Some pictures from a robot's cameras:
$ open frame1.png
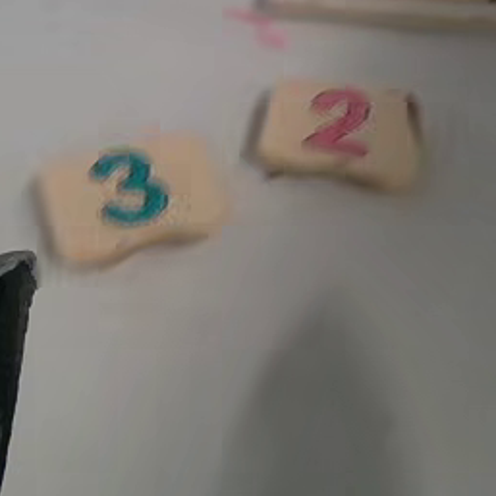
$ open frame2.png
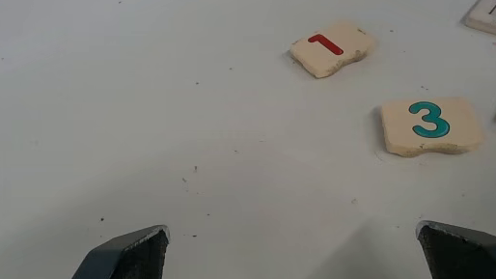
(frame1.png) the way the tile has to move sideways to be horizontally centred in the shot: right.
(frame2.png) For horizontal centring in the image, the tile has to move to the left.
